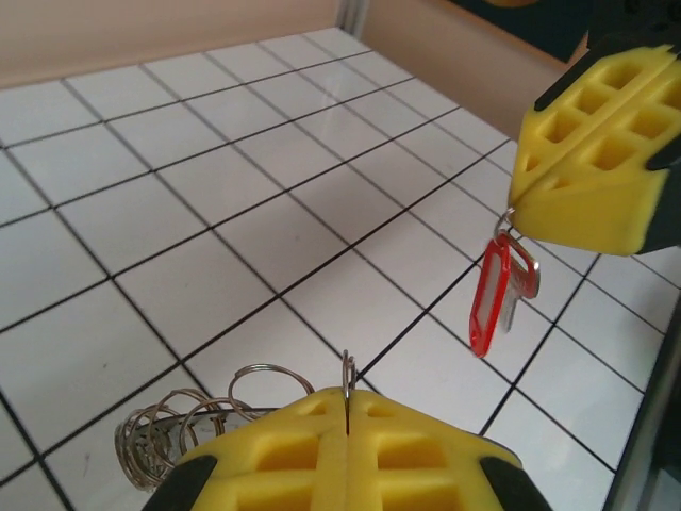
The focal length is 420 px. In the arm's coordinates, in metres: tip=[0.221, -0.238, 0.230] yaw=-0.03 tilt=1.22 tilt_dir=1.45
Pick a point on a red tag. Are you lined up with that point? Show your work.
Red tag: pixel (495, 274)
Spot straight below the gripper: below the picture
Offset right in the picture ≈ 0.055 m
Offset up in the picture ≈ 0.057 m
Picture right, in the arm's axes = (cos(yaw), sin(yaw)) = (cos(-0.03), sin(-0.03)) = (1.000, -0.030)
Picture up, in the arm's axes = (-sin(yaw), cos(yaw)) = (0.030, 1.000)
Move = offset right * picture right + offset up * picture up = 0.055 * (1.000, -0.030) + 0.057 * (0.030, 1.000) = (0.057, 0.055) m
New position = tip + move = (0.221, -0.238) + (0.057, 0.055) = (0.278, -0.183) m
Length of the move = sqrt(0.057^2 + 0.055^2) = 0.079 m
Lined up (within 0.02 m)? 0.079 >= 0.02, so no
